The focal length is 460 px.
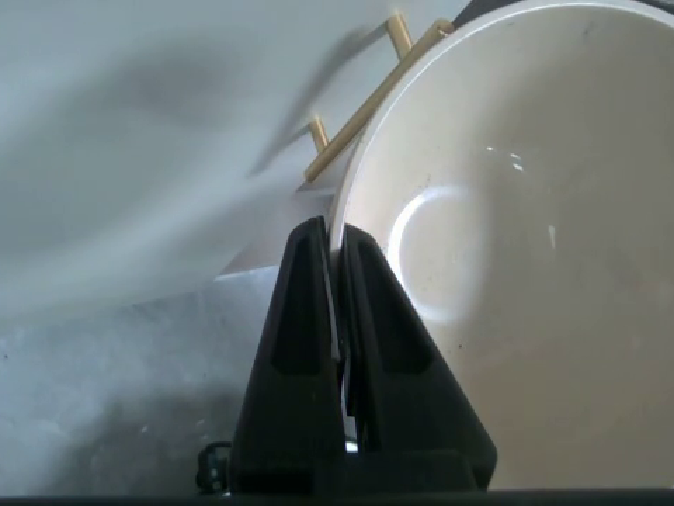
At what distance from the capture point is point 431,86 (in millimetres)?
139

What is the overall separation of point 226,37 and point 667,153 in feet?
0.578

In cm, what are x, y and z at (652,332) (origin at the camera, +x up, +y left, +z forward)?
(-2.8, -11.1, 17.3)

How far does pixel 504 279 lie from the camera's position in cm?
18.9

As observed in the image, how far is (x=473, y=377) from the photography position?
0.182m

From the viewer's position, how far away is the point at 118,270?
0.477 m

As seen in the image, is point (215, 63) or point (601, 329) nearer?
point (601, 329)

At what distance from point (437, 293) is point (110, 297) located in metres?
0.520

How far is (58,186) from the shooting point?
27.1cm

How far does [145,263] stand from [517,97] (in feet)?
1.409

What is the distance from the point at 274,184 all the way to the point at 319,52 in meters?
0.172

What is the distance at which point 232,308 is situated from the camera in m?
0.861

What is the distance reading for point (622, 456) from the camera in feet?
0.518

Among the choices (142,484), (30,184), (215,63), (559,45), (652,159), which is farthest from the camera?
(142,484)

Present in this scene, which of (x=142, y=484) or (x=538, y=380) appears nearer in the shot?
(x=538, y=380)

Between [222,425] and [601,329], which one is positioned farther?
[222,425]

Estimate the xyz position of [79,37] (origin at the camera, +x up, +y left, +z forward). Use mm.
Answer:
(84, 101, 172)

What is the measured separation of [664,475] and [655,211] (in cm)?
8.7

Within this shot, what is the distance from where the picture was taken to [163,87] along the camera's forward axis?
22.0 cm

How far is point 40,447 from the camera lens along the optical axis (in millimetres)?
641

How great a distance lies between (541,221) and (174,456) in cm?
73.5

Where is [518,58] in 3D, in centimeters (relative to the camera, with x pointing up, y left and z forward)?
(5.9, -5.4, 14.5)

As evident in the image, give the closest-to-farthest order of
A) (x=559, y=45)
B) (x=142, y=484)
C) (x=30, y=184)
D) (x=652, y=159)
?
1. (x=559, y=45)
2. (x=652, y=159)
3. (x=30, y=184)
4. (x=142, y=484)
